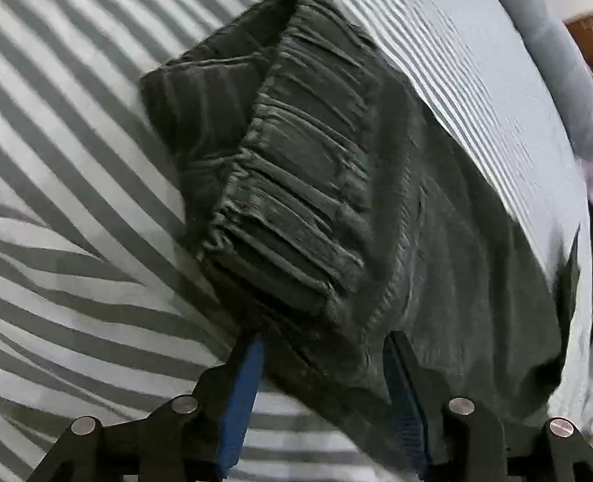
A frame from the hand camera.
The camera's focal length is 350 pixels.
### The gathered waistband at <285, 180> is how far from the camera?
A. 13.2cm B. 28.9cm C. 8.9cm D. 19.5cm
A

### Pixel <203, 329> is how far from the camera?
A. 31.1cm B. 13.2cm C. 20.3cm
B

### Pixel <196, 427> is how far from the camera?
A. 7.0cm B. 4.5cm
A

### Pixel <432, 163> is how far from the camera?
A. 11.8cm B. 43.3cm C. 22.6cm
C

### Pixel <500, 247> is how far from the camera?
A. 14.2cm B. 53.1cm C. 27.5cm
C

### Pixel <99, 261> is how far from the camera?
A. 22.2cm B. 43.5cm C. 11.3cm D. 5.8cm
C

